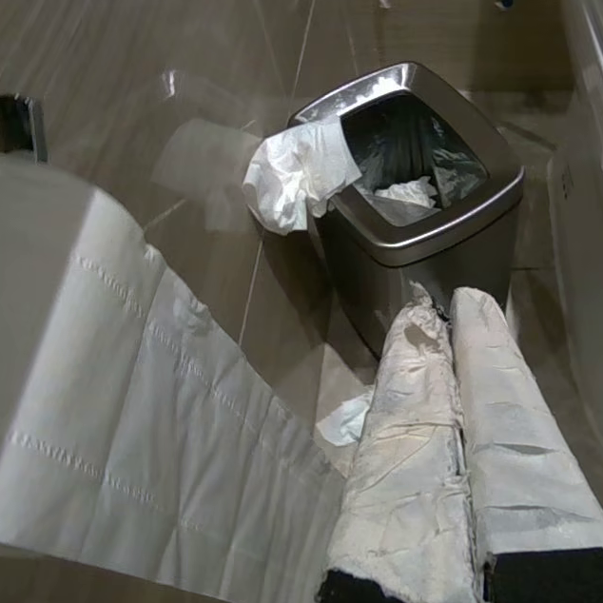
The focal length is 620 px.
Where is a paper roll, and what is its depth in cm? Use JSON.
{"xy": [46, 418], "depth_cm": 15.6}
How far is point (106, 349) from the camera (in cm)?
17.9
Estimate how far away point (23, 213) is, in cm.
16.5
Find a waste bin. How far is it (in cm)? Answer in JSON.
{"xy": [397, 243], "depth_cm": 56.7}
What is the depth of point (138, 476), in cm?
19.6
